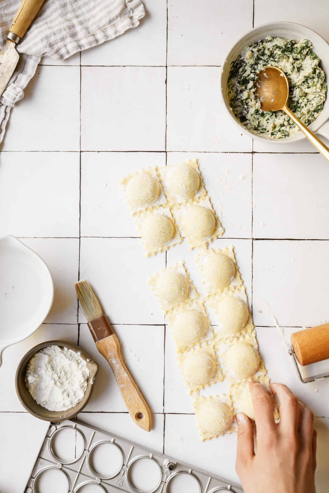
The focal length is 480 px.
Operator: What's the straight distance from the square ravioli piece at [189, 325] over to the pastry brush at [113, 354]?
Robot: That's roughly 9.5 cm.
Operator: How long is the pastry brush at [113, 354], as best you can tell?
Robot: Maybe 19.1 cm.
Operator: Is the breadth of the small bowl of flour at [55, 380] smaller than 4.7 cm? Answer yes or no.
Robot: no
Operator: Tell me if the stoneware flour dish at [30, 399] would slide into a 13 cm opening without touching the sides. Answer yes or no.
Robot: yes
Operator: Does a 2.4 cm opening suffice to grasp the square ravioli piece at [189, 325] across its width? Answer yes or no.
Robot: no
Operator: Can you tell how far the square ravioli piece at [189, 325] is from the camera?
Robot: It's about 55.6 cm away.
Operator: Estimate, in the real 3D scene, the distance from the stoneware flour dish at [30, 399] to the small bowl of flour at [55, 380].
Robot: I'd say 3.5 cm.
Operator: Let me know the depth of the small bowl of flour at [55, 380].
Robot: Its depth is about 54.9 cm.
